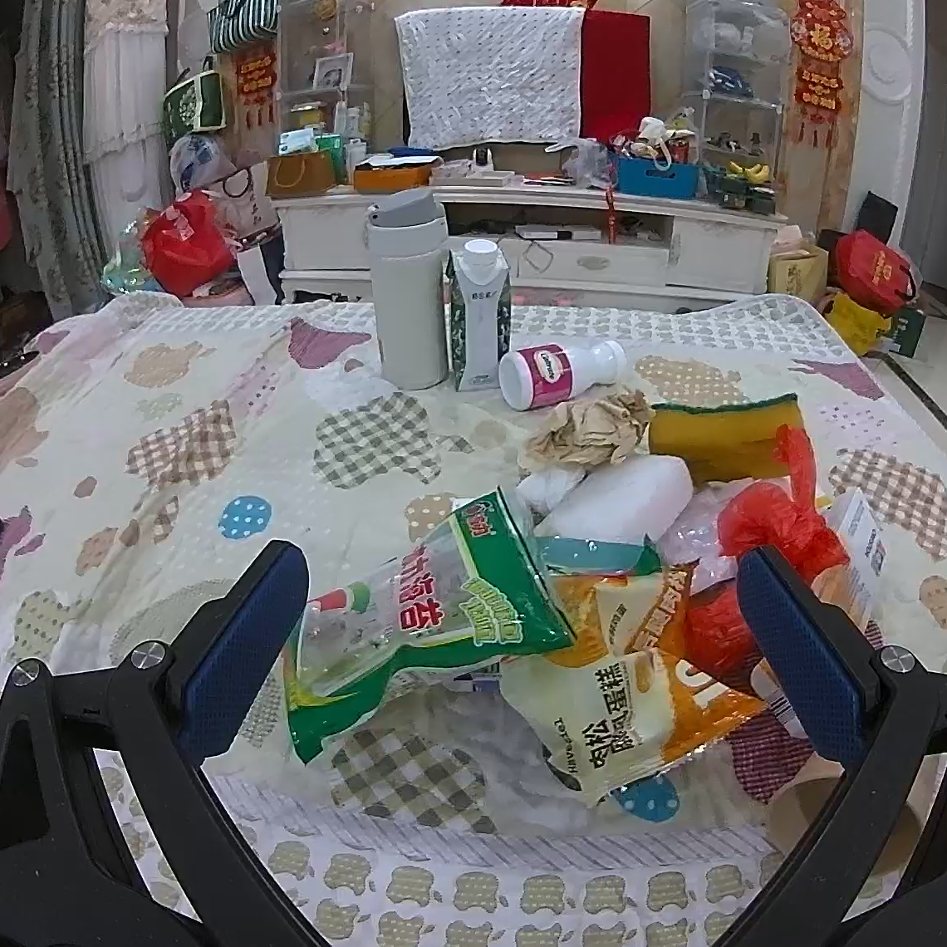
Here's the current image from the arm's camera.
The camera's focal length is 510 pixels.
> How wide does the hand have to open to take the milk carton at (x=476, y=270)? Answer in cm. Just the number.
5.0
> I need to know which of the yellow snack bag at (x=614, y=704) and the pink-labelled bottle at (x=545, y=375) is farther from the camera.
pink-labelled bottle
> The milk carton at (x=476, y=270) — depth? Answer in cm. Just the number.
40.2
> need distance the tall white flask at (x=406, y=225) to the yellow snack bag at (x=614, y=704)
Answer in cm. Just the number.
36.0
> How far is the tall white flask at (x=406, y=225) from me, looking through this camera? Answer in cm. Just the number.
38.3
